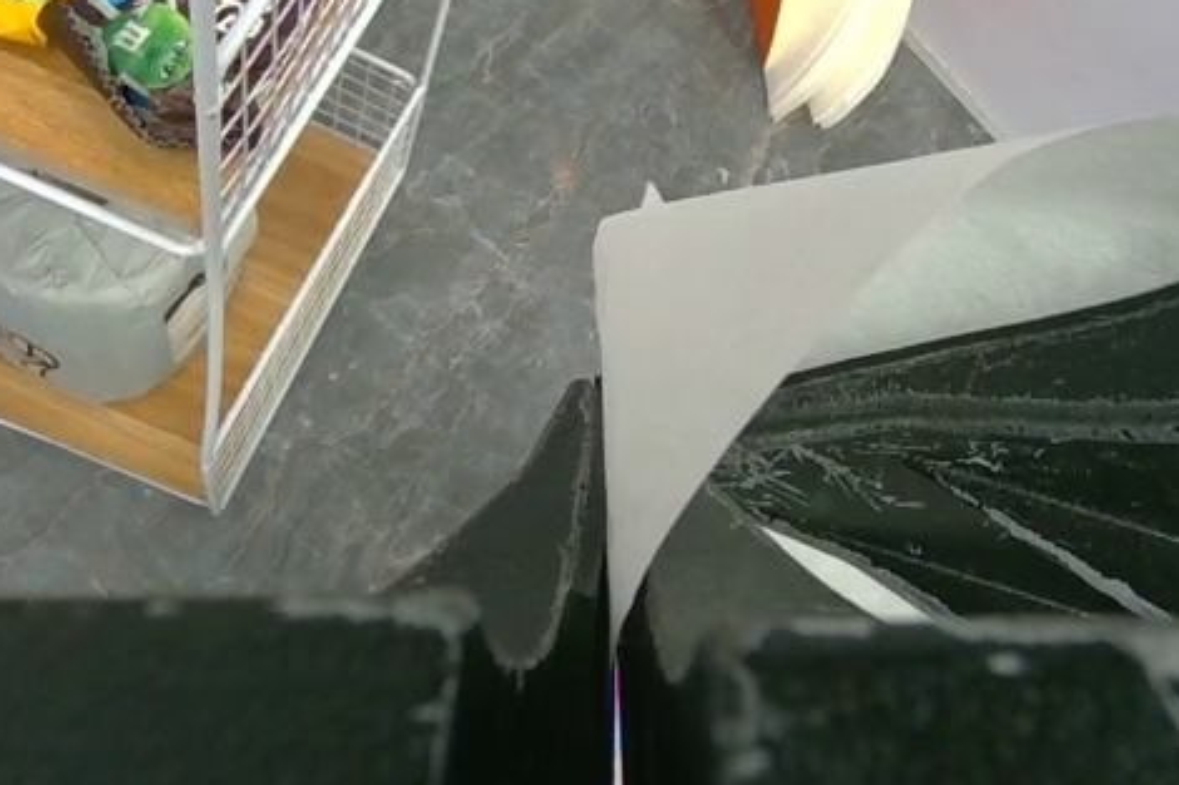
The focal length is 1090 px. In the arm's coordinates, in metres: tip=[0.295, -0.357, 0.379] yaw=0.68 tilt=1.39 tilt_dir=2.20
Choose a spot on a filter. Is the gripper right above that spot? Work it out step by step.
Filter: at (751, 292)
Spot straight below the gripper: (614, 406)
Error right in the image ≈ 0.002 m
Error up in the image ≈ -0.004 m
Image right, in the arm's axes = (cos(yaw), sin(yaw)) = (cos(0.68), sin(0.68)) = (0.778, 0.629)
Image up, in the arm's axes = (-sin(yaw), cos(yaw)) = (-0.629, 0.778)
Move = error right × image right + error up × image up = 0.002 × (0.778, 0.629) + (-0.004) × (-0.629, 0.778) = (0.004, -0.002) m
Target = tip + move = (0.295, -0.357) + (0.004, -0.002) = (0.299, -0.359) m
Distance to move = √(0.004² + (-0.002)²) = 0.004 m
Lined up (within 0.02 m)? 0.004 < 0.02, so yes
